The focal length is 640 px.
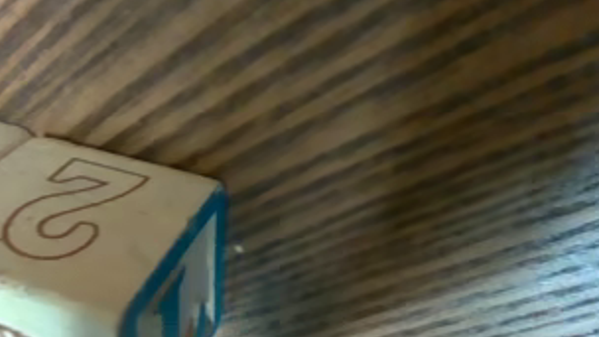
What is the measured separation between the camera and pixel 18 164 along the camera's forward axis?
8.8 cm

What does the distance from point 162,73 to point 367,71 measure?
1.08 inches

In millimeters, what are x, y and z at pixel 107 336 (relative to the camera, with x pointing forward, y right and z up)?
(67, -21, -18)

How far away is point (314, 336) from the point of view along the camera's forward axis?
101 millimetres

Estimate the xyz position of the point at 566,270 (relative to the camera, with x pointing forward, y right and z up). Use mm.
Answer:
(81, 34, -13)

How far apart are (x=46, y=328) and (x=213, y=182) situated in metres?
0.03

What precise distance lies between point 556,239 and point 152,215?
1.99 inches

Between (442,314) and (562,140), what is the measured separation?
0.101 feet

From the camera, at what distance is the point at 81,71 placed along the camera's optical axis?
8.8 cm

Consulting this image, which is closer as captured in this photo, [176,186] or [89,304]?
[89,304]

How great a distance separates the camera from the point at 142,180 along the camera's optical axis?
0.09m

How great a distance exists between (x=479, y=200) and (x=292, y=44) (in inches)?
1.18

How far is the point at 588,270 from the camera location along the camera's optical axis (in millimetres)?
80

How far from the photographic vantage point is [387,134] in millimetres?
80

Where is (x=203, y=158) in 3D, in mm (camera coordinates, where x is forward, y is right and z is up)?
(90, -13, 1)

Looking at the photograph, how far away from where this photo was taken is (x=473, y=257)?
0.277 ft

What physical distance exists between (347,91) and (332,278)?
0.098 ft

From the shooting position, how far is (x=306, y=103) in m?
0.08

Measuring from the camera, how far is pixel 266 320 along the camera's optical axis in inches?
4.03
